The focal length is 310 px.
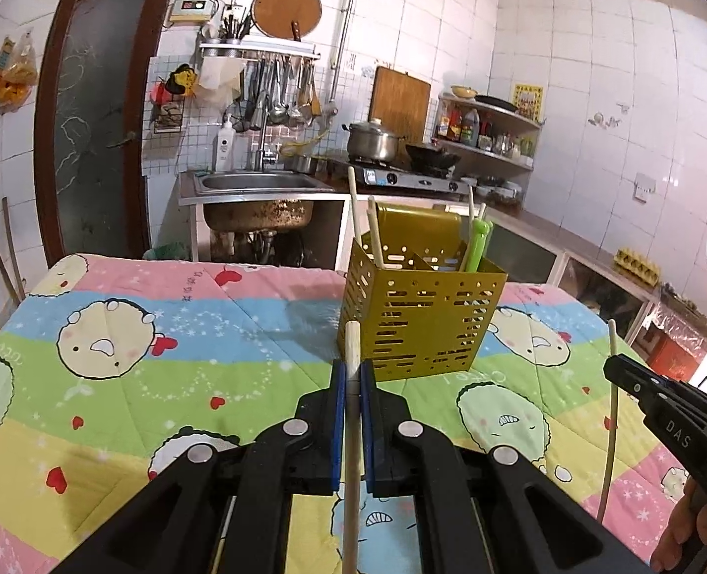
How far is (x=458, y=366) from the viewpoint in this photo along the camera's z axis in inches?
13.30

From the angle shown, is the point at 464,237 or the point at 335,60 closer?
the point at 464,237

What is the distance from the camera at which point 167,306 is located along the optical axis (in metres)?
0.347

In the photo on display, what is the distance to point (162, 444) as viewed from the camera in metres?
0.191

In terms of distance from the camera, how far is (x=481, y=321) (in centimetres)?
31.2

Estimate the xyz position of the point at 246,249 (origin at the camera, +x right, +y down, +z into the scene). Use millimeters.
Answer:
(-527, -189, 1448)

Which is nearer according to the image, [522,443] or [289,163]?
[522,443]

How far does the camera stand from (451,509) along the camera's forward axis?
4.5 centimetres

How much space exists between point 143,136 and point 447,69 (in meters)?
1.931

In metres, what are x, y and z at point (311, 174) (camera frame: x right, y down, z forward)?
(-0.206, -0.551, 1.426)

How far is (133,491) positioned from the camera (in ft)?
0.473

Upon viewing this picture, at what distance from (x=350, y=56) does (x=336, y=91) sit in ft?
0.778

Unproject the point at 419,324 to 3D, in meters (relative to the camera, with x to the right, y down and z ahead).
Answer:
(0.063, 0.036, 0.288)

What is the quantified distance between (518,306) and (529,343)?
109 mm

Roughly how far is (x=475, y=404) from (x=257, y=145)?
4.792 ft

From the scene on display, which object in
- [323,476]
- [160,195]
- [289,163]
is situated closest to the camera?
[323,476]

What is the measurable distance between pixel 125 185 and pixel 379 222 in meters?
1.456

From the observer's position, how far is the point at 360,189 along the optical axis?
4.047 feet

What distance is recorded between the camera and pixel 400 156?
1.657 metres

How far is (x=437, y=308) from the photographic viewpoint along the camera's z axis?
0.931 feet

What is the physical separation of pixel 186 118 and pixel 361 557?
1.592 m

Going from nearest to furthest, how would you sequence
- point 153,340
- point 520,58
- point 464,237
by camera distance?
1. point 153,340
2. point 464,237
3. point 520,58

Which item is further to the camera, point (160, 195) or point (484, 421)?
point (160, 195)
